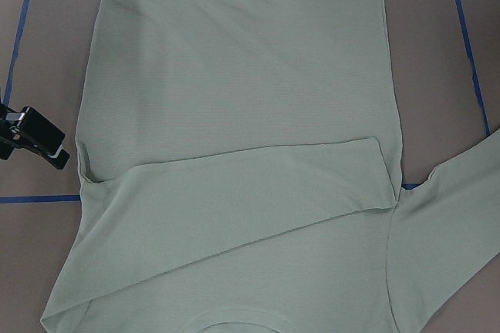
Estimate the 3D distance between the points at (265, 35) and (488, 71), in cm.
40.4
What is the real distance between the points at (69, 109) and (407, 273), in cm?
59.8
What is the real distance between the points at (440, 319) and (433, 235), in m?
0.121
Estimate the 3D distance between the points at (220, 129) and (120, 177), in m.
0.173
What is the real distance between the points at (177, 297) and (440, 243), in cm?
40.0
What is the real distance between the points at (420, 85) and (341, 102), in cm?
14.6
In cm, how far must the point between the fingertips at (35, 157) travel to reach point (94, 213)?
15.9
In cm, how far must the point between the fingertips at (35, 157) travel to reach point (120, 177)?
17.7
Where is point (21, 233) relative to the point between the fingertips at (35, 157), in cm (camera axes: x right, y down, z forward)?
-7.8, 12.1, 12.3
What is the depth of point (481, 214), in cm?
83.5
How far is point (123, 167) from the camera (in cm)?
84.0
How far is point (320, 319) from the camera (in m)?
0.758
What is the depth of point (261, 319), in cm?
75.2
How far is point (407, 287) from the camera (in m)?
0.780
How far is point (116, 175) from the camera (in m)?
0.834
